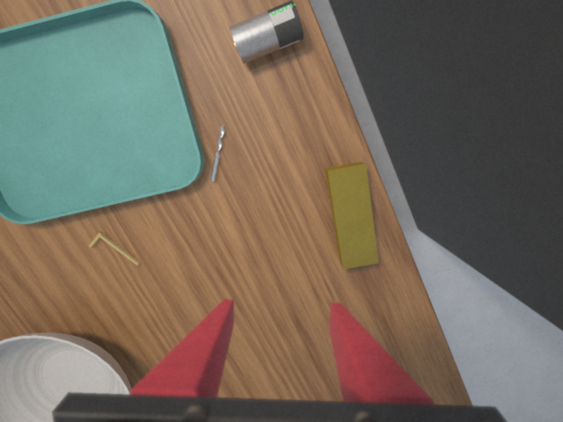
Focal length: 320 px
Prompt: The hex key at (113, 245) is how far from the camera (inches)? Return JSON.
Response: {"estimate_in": 14.0}

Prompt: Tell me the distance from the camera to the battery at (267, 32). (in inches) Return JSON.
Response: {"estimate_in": 11.0}

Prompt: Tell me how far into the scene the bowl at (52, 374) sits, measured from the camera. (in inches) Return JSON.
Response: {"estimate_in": 15.6}

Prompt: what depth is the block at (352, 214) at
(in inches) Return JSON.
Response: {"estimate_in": 13.1}

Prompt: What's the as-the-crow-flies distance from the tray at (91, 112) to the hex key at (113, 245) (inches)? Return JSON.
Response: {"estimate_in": 5.6}

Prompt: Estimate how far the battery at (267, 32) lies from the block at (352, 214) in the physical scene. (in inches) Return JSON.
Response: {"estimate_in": 7.5}

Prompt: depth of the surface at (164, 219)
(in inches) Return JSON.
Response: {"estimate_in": 13.9}

